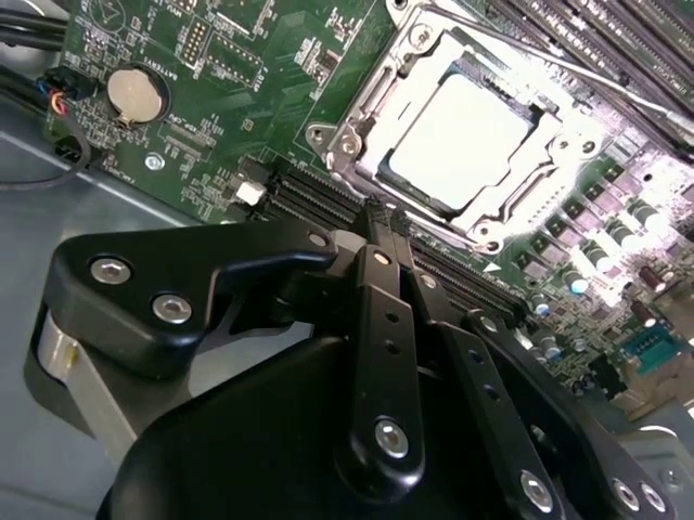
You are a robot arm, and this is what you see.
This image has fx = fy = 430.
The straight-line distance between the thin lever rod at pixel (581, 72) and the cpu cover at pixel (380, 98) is 74mm.
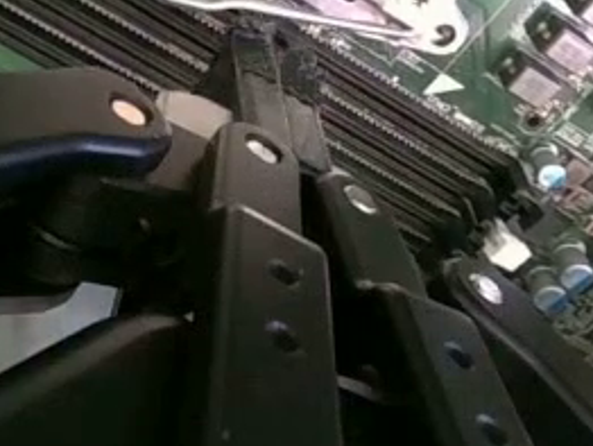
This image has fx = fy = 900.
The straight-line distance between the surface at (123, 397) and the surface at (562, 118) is 157mm.
